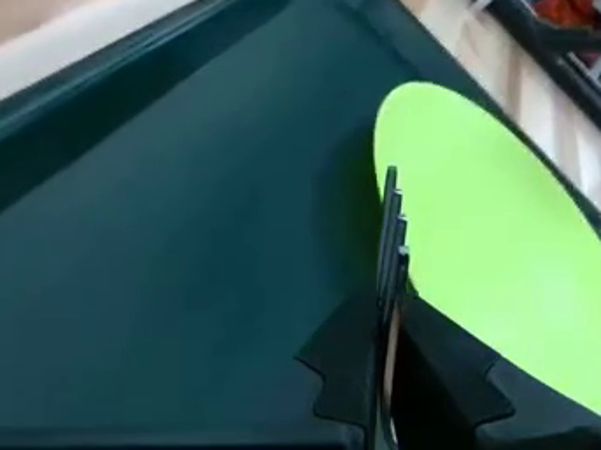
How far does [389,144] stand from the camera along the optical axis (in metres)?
0.30

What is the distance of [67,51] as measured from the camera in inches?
8.59

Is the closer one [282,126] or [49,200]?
[49,200]

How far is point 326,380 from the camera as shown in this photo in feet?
0.23

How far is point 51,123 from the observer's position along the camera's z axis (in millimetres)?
177

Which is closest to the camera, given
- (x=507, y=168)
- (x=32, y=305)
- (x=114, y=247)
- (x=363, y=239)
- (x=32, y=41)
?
(x=32, y=305)

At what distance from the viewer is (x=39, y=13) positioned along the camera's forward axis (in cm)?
22.0

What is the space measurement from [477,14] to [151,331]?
0.55m

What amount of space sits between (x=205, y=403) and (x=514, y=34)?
1.980 feet

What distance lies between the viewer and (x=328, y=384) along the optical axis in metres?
0.07

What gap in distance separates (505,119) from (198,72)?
258 millimetres

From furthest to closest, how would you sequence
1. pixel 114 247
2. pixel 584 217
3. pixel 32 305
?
pixel 584 217, pixel 114 247, pixel 32 305

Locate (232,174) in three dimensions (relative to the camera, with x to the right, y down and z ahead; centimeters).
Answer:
(-2.8, -2.1, 23.5)

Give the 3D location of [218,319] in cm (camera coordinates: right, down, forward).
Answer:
(-2.8, 3.2, 19.4)

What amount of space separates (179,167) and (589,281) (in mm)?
296

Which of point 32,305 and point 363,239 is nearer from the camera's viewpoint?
point 32,305

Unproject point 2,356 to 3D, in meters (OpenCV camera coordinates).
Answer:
(-0.076, 0.033, 0.148)

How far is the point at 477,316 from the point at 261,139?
0.14m

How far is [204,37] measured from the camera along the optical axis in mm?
253

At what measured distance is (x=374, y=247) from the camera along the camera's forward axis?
26.9cm

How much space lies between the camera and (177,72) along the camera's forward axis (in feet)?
0.79

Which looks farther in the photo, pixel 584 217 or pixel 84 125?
pixel 584 217

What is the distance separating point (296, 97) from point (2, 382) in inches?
7.81
